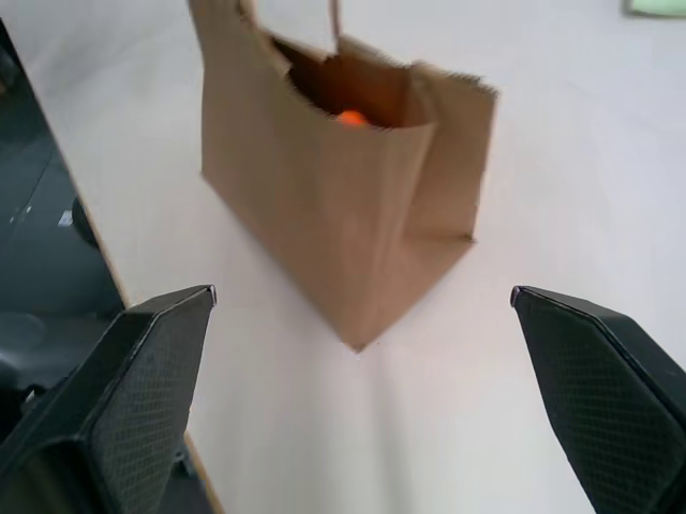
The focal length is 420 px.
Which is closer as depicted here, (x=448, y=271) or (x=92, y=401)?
(x=92, y=401)

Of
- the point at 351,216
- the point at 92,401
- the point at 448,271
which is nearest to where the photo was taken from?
the point at 92,401

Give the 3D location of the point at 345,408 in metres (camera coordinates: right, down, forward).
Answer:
(0.004, 0.083, 0.231)

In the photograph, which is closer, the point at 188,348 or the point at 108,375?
the point at 108,375

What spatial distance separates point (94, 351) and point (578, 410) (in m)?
0.082

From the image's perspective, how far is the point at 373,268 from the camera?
0.653 ft

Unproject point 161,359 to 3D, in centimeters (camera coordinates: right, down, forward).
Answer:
(-3.0, 1.7, 7.2)

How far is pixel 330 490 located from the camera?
0.687 feet

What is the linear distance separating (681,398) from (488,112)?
0.131m

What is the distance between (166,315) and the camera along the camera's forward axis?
0.075 metres

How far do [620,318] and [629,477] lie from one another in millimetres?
25

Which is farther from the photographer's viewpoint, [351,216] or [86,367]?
[351,216]

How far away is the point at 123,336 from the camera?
6.7 centimetres

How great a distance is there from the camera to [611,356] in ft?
0.218

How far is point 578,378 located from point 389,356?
0.563 ft

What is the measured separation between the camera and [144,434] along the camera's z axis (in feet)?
0.213

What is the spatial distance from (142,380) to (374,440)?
180 millimetres

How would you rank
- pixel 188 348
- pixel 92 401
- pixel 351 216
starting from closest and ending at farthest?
pixel 92 401 → pixel 188 348 → pixel 351 216

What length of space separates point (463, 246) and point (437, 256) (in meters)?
0.024

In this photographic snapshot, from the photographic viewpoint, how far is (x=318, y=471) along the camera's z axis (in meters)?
0.215

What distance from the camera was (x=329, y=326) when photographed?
0.845ft

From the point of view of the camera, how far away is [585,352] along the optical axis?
0.073m

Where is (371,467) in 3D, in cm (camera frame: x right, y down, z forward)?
(1.7, 10.7, 21.3)
